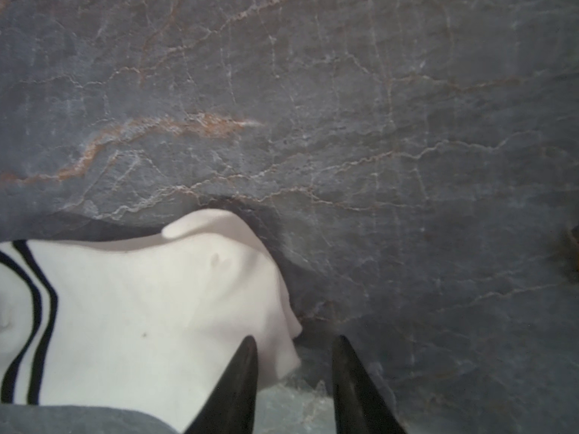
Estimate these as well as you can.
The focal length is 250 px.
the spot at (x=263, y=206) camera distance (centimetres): 11.6
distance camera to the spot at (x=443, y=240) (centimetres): 10.0
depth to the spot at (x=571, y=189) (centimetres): 9.0
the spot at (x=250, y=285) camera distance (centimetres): 10.0
